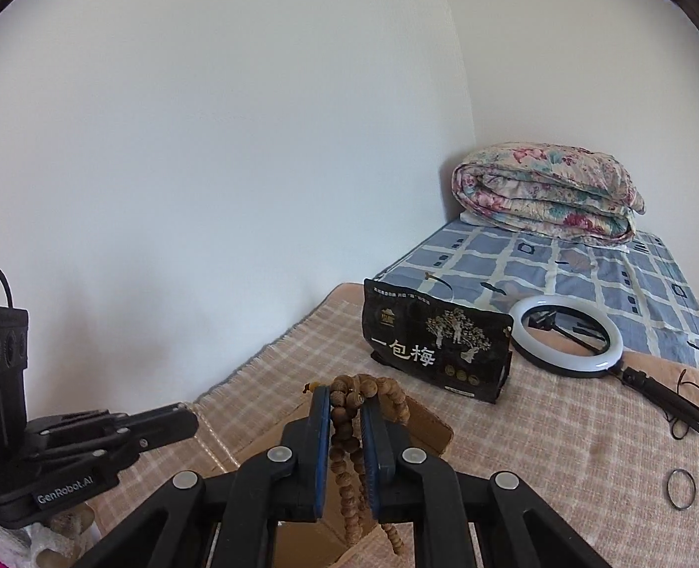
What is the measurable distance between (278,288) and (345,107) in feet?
1.495

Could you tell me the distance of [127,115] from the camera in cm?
30.6

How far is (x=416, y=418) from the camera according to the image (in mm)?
345

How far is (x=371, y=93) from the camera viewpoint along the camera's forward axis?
0.707m

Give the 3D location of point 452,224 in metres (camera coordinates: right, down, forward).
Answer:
(0.406, -0.241, 1.156)

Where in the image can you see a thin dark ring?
(682, 489)

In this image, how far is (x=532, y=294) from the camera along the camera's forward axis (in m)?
0.629

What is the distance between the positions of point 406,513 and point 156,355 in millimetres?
490

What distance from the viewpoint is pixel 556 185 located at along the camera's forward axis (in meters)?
0.845

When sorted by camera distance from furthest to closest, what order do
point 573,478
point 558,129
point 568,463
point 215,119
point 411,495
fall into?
1. point 558,129
2. point 215,119
3. point 568,463
4. point 573,478
5. point 411,495

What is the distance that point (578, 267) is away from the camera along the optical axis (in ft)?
2.382

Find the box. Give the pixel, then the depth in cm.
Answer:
(430, 430), 32.8 cm

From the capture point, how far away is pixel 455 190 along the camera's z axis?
1067mm

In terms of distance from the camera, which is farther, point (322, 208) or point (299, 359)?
point (322, 208)

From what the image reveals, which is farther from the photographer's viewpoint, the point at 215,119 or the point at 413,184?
the point at 413,184

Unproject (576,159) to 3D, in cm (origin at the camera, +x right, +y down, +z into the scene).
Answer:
(76.1, -44.1, 76.0)

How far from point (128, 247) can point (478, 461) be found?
0.560 m

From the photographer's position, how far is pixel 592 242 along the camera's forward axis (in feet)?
2.722

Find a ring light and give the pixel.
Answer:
(567, 336)

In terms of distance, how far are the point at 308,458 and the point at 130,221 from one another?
17.33 inches
